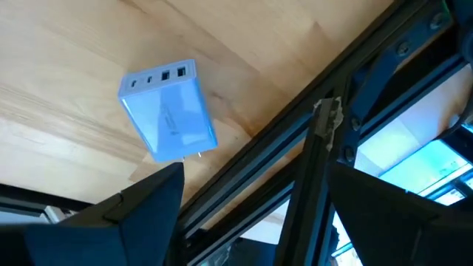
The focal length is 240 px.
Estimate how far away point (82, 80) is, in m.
0.144
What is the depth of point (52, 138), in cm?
16.6
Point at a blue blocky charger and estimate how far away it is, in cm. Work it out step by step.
Location: (160, 93)
Opposite edges: (132, 122), (204, 102)
Apparent span = sqrt((204 - 132)^2 + (122 - 102)^2) = 75 px
Physical span: about 4.4 cm
Distance = focal length * physical span / apparent span = 240 * 4.4 / 75 = 14.1 cm
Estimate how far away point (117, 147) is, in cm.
18.2
